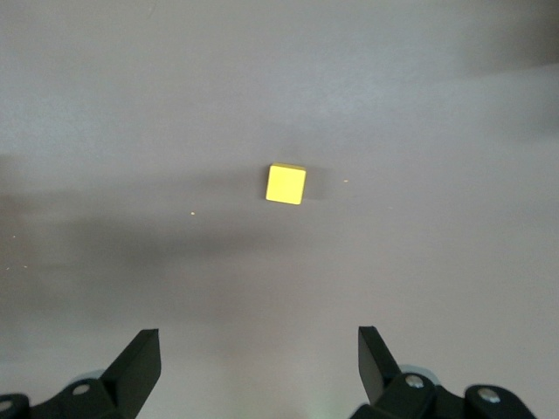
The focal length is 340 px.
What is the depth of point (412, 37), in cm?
46.4
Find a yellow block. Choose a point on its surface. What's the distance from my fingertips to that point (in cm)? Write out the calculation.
Where the fingertips would meet: at (259, 333), depth ~ 16.4 cm
Yellow block: at (286, 181), depth ~ 47.1 cm
Ahead = object depth - fingertip depth = 47.1 - 16.4 = 30.7 cm
Right of the fingertips ~ 1.7 cm
Down from the fingertips ~ -10.1 cm
Straight-line distance = sqrt(ahead**2 + right**2 + down**2) = sqrt(30.7**2 + 1.7**2 + (-10.1)**2) = 32.4 cm
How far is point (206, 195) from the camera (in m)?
0.533
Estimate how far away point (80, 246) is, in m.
0.563
